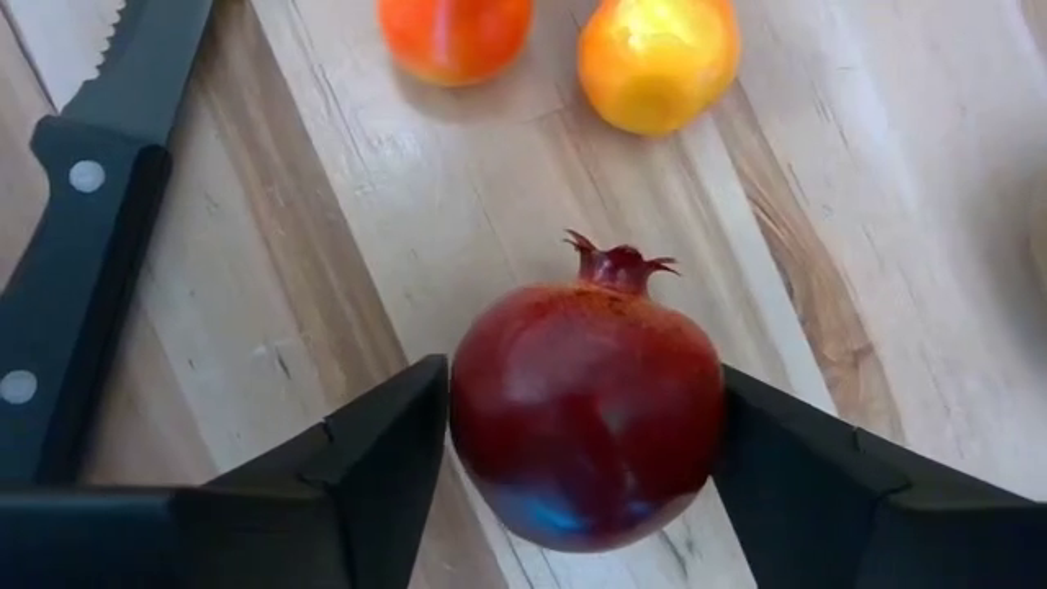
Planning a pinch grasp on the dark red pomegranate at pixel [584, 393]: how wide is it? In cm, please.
approx. 4.5 centimeters

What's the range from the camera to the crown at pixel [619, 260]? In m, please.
approx. 0.097 meters

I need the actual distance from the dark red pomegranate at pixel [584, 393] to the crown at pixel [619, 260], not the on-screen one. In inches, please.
approx. 1.2 inches

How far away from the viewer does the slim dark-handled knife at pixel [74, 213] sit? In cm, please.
approx. 9.8 centimeters

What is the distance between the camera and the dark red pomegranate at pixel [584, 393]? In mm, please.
approx. 79 millimeters

